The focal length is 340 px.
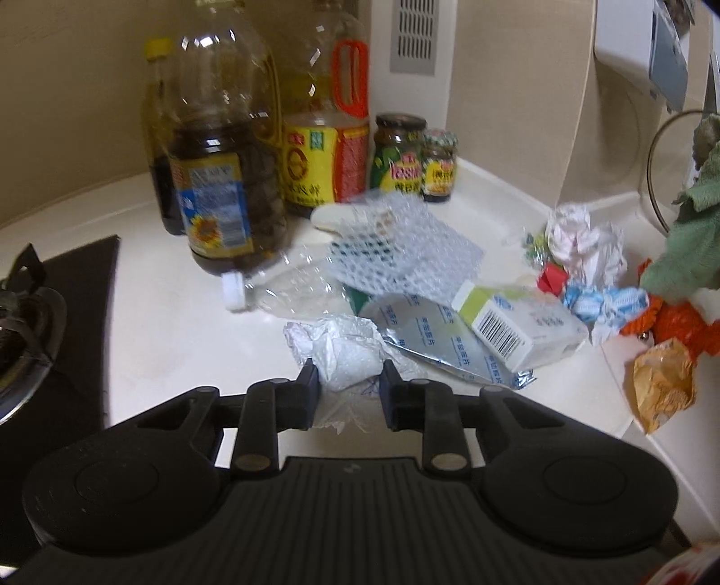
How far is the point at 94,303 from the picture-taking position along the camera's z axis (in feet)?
0.929

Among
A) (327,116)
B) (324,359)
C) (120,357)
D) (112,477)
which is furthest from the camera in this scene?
(327,116)

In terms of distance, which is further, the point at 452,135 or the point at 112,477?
the point at 452,135

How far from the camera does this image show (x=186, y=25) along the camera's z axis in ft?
0.644

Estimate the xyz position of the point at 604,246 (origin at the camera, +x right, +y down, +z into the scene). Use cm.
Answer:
(24.9, -3.9, 26.1)

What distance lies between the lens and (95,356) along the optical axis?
0.767 ft

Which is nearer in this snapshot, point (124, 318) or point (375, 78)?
point (124, 318)

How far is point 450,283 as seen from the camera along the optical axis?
27.6cm

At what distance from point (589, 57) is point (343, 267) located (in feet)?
1.170

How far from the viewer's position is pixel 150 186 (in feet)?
1.464

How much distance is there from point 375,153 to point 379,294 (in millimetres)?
234

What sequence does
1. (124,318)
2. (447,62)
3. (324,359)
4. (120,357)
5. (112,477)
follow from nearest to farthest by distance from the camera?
(112,477), (324,359), (120,357), (124,318), (447,62)

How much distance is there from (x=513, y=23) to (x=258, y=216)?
399 mm

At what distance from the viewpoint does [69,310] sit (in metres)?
0.271

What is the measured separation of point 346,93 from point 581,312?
33.7 centimetres

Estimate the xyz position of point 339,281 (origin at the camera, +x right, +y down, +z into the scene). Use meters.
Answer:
(-0.010, -0.005, 0.291)

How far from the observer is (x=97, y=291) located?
29.8 centimetres

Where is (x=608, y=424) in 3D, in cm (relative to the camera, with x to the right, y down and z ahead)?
(21.0, 11.3, 19.8)

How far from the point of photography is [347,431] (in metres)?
0.207

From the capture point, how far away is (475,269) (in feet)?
0.906

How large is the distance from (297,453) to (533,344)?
0.533 ft

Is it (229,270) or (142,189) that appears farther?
(142,189)

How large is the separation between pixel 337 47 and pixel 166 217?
288 mm
